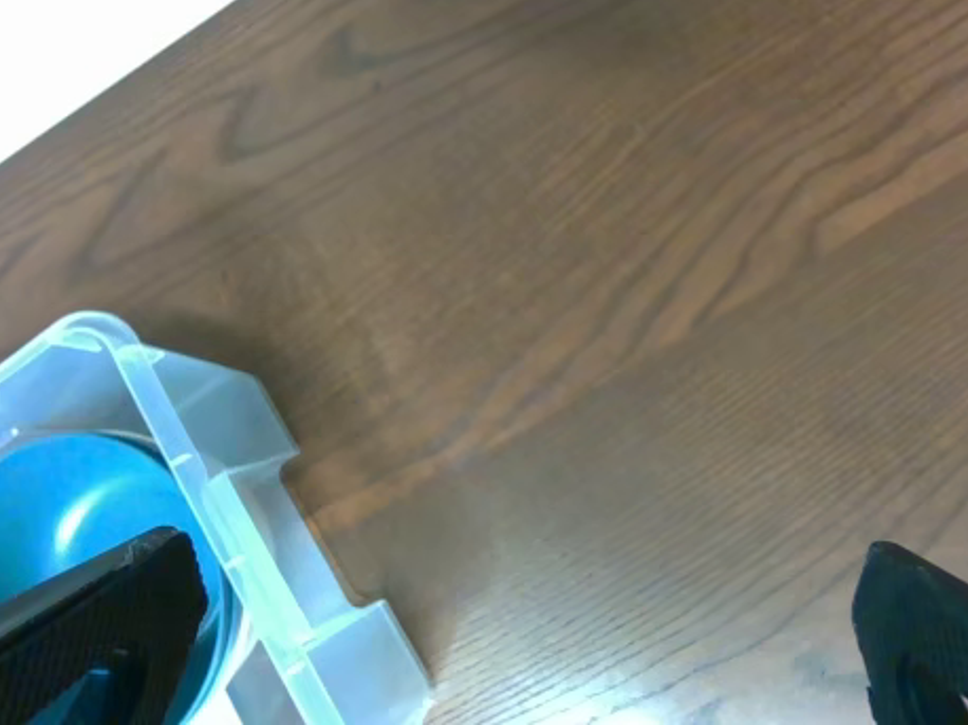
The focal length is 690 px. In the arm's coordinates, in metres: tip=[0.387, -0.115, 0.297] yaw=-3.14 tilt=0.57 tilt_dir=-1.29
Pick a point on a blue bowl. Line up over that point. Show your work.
Blue bowl: pixel (75, 493)
Spot straight below the gripper: (614, 465)
Gap right in the picture ≈ -0.303 m
Gap up in the picture ≈ -0.020 m
Picture right, in the arm's axes = (cos(yaw), sin(yaw)) = (cos(-3.14), sin(-3.14)) = (-1.000, -0.002)
Picture up, in the arm's axes = (-sin(yaw), cos(yaw)) = (0.002, -1.000)
Move = gap right × picture right + gap up × picture up = -0.303 × (-1.000, -0.002) + (-0.020) × (0.002, -1.000) = (0.303, 0.021) m
Goal = tip + move = (0.387, -0.115) + (0.303, 0.021) = (0.690, -0.094) m
Length of the move = √(0.303² + 0.021²) = 0.304 m
Already lined up (within 0.02 m)? 0.304 ≥ 0.02, so no
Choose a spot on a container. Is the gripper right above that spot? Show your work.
Container: pixel (334, 671)
Spot straight below the gripper: (614, 465)
Gap right in the picture ≈ -0.123 m
Gap up in the picture ≈ -0.091 m
Picture right, in the arm's axes = (cos(yaw), sin(yaw)) = (cos(-3.14), sin(-3.14)) = (-1.000, -0.002)
Picture up, in the arm's axes = (-sin(yaw), cos(yaw)) = (0.002, -1.000)
Move = gap right × picture right + gap up × picture up = -0.123 × (-1.000, -0.002) + (-0.091) × (0.002, -1.000) = (0.123, 0.091) m
Goal = tip + move = (0.387, -0.115) + (0.123, 0.091) = (0.510, -0.024) m
Length of the move = √(0.123² + 0.091²) = 0.153 m
Lined up (within 0.02 m)? 0.153 ≥ 0.02, so no
